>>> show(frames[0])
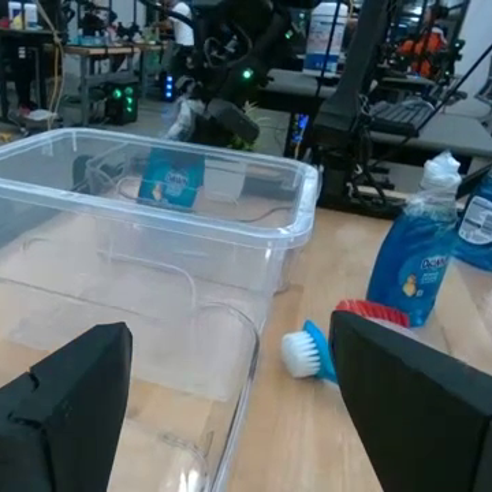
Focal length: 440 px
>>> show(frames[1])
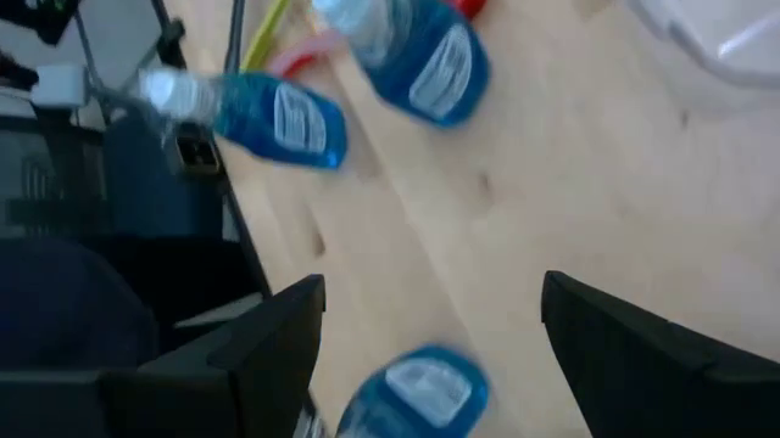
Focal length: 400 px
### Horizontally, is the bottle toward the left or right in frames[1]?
Left

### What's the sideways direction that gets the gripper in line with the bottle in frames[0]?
Right

